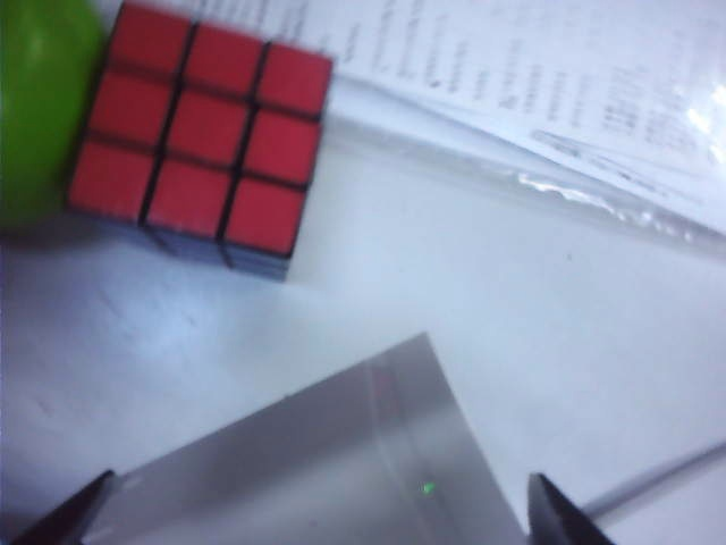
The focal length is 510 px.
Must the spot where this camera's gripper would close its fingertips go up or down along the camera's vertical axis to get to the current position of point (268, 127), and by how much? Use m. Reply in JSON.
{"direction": "up", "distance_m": 0.076}

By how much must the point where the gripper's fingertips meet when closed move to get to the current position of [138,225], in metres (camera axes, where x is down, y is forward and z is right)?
(-0.050, 0.031, -0.048)

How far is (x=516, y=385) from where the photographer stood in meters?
0.200

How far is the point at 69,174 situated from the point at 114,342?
0.209ft

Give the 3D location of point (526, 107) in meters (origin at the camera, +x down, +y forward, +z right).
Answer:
(-0.065, 0.201, 0.060)

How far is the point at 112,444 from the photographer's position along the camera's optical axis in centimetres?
17.2

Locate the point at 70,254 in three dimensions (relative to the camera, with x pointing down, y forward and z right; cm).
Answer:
(-0.6, 17.4, -10.2)

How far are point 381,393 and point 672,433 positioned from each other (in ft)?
0.403

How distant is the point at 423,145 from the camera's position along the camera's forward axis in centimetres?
19.9

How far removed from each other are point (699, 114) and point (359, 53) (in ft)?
0.470

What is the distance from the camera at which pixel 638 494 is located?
0.205 m

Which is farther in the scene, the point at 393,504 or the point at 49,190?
the point at 393,504

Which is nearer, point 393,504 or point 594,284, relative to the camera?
point 393,504

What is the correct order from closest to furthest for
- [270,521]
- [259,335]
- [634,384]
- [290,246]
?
[290,246], [270,521], [259,335], [634,384]

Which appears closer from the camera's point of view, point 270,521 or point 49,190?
point 49,190

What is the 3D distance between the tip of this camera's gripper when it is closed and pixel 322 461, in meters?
0.082

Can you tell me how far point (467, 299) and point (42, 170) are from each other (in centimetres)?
14.3

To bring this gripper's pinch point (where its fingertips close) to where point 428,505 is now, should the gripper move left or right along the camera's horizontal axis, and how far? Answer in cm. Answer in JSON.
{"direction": "right", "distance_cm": 2.8}

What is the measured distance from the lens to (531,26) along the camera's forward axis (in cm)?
20.2

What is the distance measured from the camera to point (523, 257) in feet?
0.674

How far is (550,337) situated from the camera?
205 mm

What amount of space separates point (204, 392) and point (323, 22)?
0.458 ft

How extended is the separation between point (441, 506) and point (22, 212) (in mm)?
158

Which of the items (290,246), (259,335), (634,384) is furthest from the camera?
(634,384)

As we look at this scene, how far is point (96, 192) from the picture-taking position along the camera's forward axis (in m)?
0.125

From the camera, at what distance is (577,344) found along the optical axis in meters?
0.206

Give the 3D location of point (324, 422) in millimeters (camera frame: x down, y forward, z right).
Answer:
(51, 177, -16)
